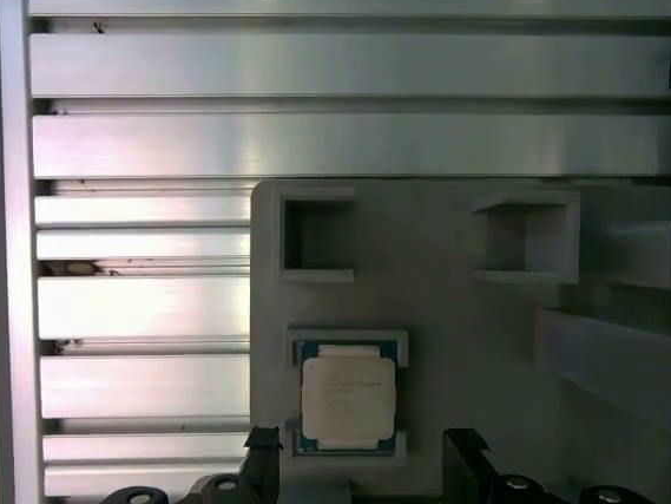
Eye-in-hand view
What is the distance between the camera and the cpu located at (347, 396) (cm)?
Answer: About 21.2 centimeters from the camera.
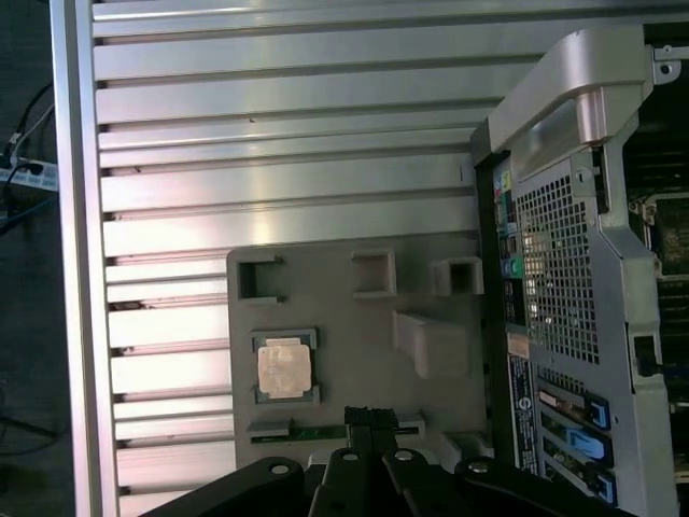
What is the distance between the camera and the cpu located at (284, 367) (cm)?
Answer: About 34.9 centimeters from the camera.
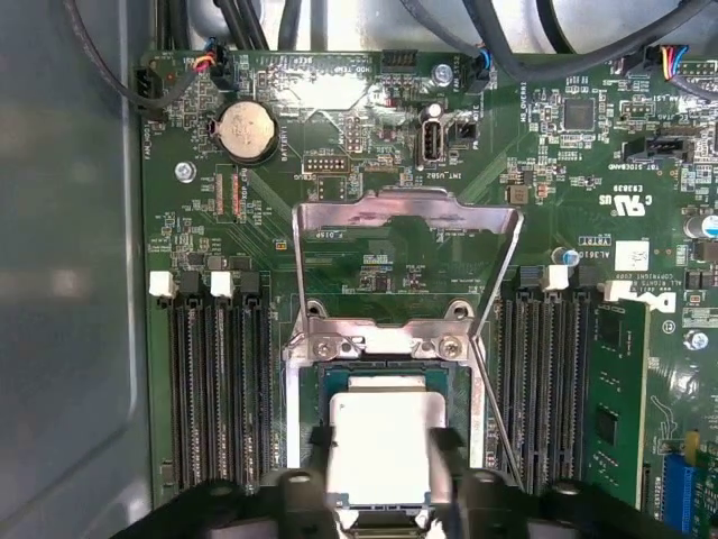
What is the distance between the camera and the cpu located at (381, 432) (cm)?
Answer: About 16.2 centimeters from the camera.
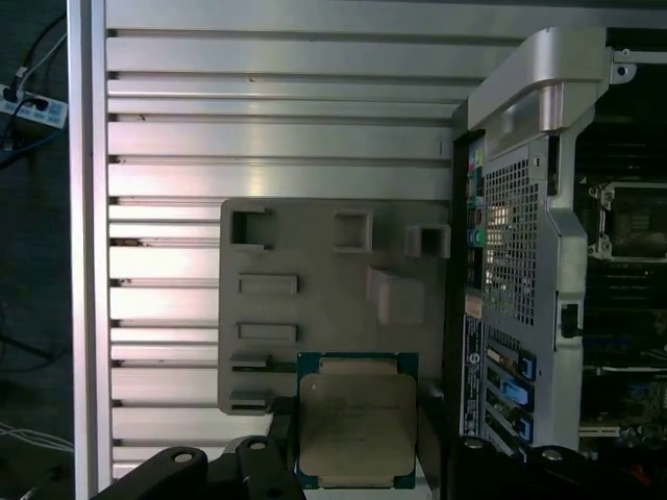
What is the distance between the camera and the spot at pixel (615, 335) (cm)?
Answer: About 39.4 centimeters from the camera.
